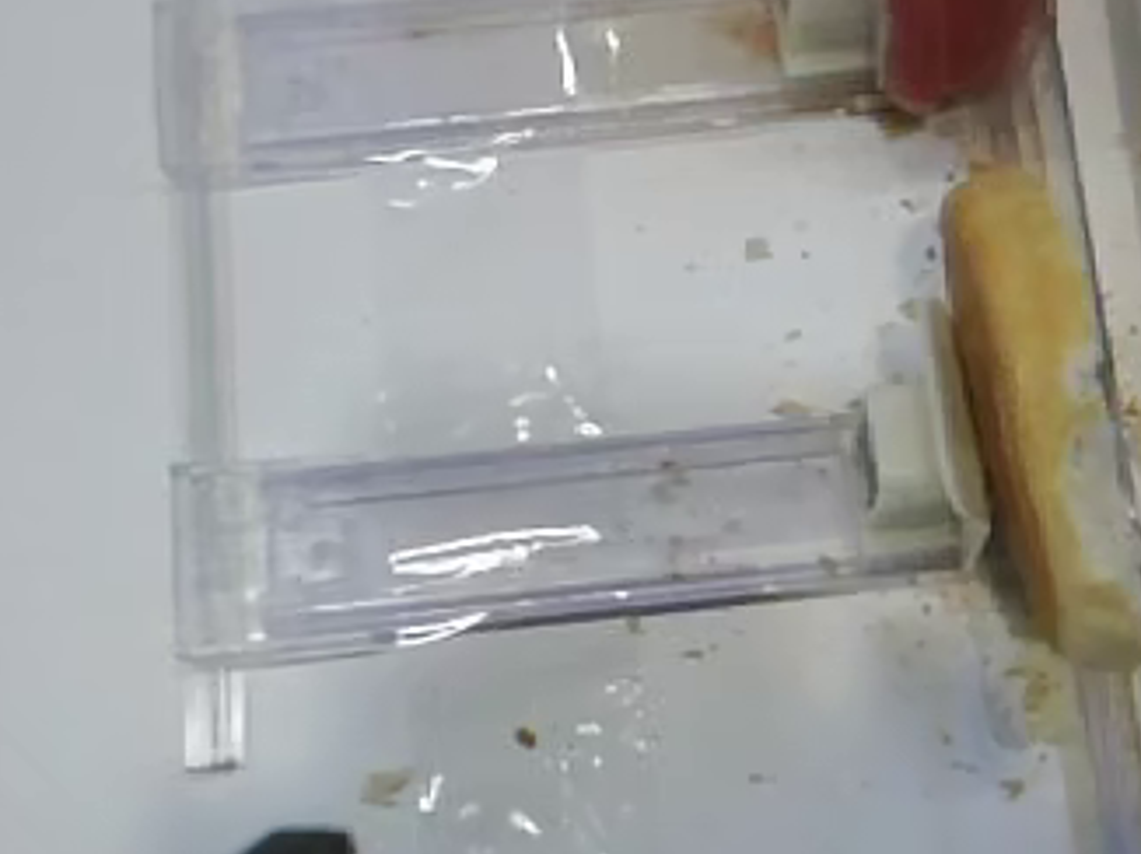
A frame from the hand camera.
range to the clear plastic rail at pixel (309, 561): 338mm.
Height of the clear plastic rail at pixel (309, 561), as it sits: 44mm.
